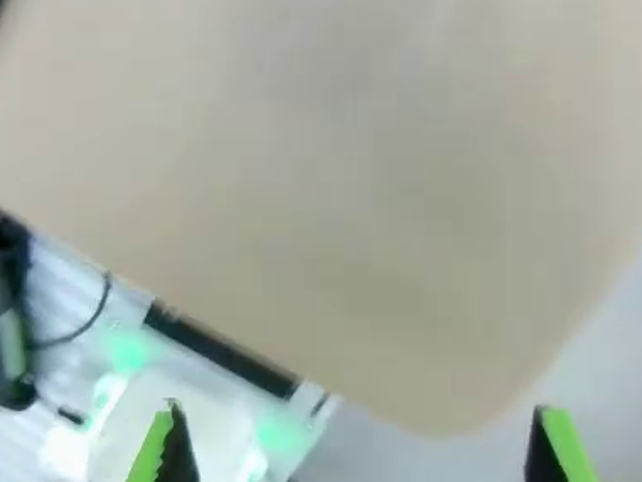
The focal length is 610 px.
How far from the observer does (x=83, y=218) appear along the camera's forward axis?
37.2cm

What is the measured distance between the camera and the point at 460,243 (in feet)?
1.18

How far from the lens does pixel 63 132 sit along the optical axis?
355mm

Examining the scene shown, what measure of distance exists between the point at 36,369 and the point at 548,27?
57.1 cm

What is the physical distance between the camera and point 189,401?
1.760 feet

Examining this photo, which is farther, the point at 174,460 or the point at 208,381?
the point at 208,381

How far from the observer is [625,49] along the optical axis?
31.2 cm

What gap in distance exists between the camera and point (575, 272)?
0.36 m

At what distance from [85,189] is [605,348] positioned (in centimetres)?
126.9

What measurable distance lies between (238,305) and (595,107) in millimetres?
250

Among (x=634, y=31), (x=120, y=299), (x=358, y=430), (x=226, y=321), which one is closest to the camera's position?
(x=634, y=31)

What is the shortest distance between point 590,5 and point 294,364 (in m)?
0.29

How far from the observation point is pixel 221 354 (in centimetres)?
54.5

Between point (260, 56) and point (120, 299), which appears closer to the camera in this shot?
point (260, 56)

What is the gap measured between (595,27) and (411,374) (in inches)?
9.66

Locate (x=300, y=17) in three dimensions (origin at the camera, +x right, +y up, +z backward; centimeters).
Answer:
(-1.2, 12.4, -32.3)

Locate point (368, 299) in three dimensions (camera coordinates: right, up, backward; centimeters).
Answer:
(2.9, -3.6, -37.4)

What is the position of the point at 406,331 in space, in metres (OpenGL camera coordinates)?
(0.054, -0.057, -0.380)

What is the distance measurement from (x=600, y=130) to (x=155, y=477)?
0.31 meters

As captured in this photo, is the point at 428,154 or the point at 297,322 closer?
the point at 428,154

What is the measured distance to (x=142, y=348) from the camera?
21.87 inches

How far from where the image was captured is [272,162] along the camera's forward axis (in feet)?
1.15

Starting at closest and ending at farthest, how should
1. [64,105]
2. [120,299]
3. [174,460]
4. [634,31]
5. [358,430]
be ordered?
[174,460] < [634,31] < [64,105] < [120,299] < [358,430]
